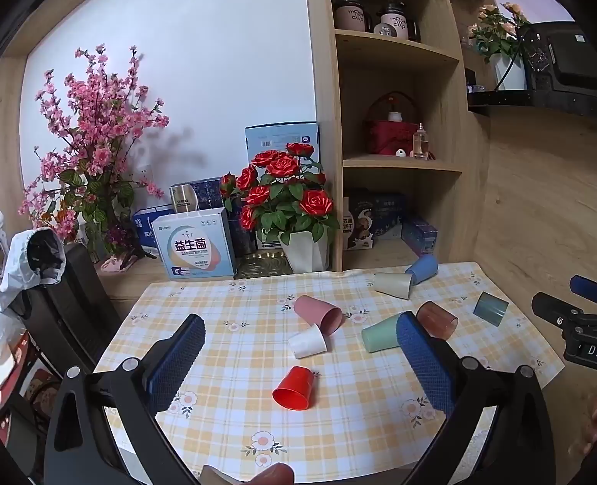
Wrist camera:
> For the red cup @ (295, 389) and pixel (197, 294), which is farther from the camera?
pixel (197, 294)
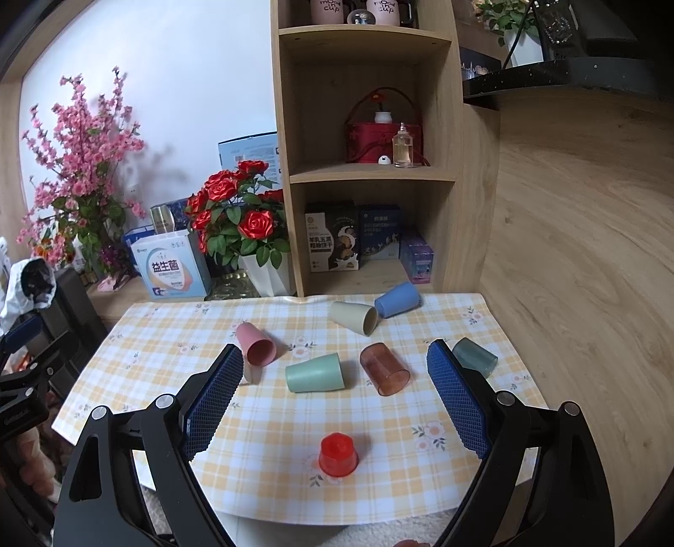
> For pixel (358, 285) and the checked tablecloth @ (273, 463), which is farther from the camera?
pixel (358, 285)
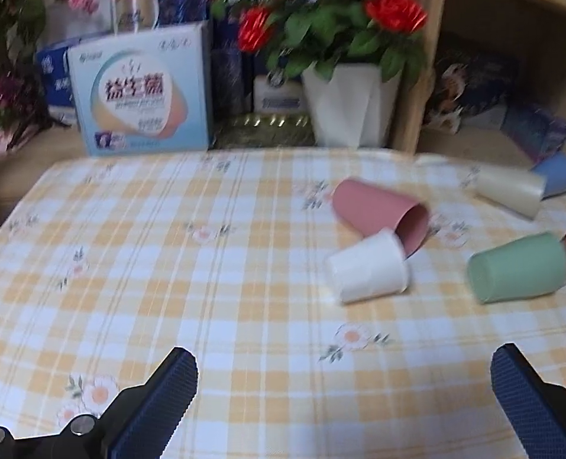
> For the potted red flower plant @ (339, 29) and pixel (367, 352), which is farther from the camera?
the potted red flower plant @ (339, 29)
